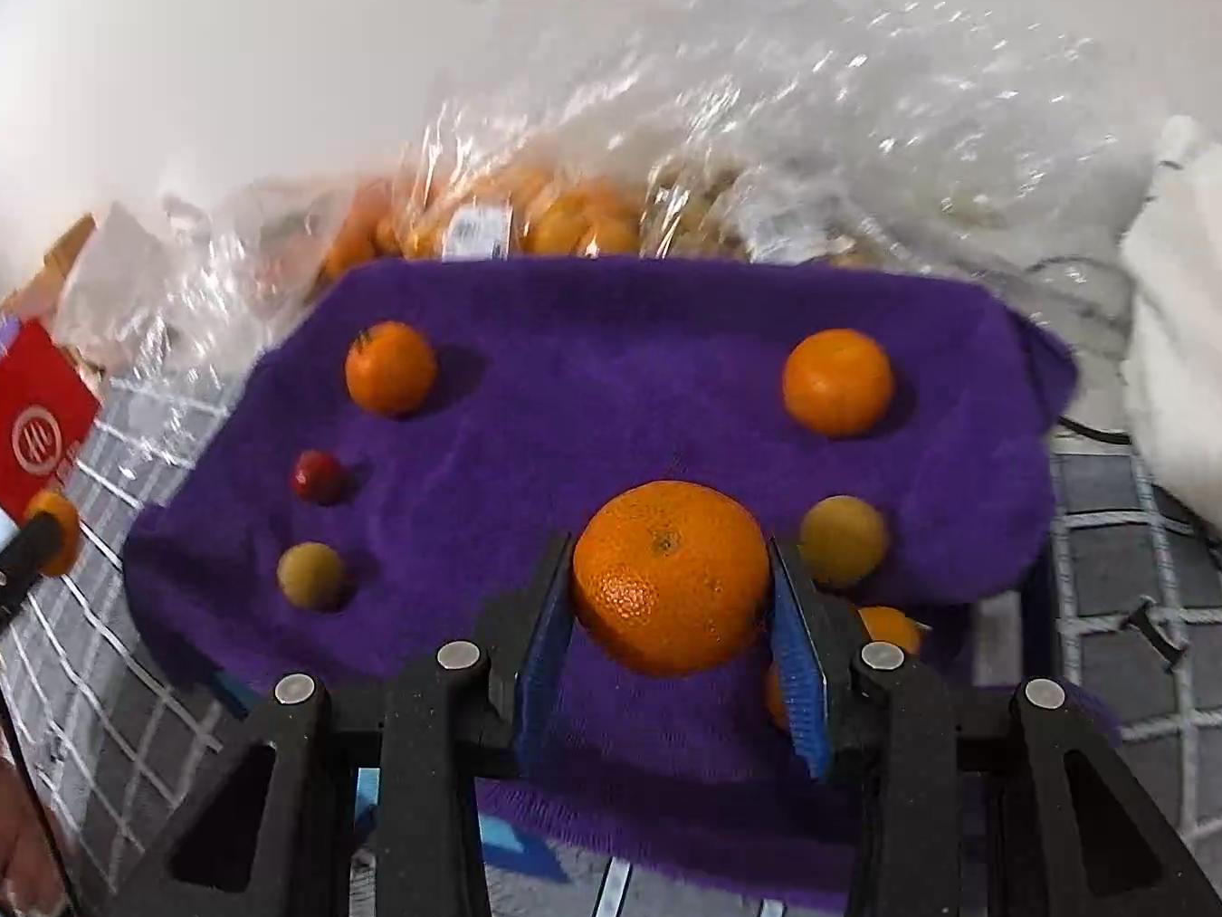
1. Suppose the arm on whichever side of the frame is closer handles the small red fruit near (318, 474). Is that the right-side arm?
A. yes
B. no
B. no
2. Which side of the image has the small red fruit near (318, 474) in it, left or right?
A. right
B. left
B. left
